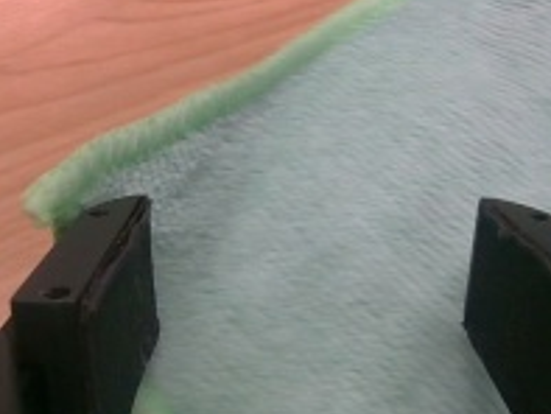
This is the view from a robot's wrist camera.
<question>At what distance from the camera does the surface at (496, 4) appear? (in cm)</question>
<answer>16.5cm</answer>
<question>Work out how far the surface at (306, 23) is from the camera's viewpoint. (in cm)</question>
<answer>15.5cm</answer>
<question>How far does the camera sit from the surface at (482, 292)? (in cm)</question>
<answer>9.6cm</answer>
